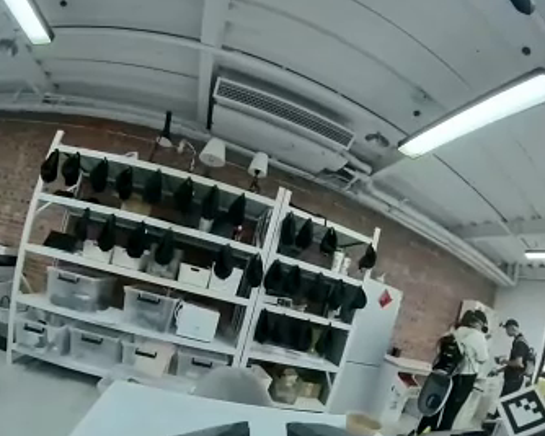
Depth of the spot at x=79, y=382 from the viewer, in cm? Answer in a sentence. From the look of it, the spot at x=79, y=382 is 150 cm from the camera.
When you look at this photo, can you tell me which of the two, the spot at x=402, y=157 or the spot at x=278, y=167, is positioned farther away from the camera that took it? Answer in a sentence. Of the spot at x=402, y=157 and the spot at x=278, y=167, the one with the larger depth is the spot at x=278, y=167.
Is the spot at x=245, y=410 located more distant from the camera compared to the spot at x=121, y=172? no
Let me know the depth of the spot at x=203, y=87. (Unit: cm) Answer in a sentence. Looking through the camera, the spot at x=203, y=87 is about 240 cm away.
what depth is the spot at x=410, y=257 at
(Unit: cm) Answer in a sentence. The camera is separated from the spot at x=410, y=257 by 352 cm.
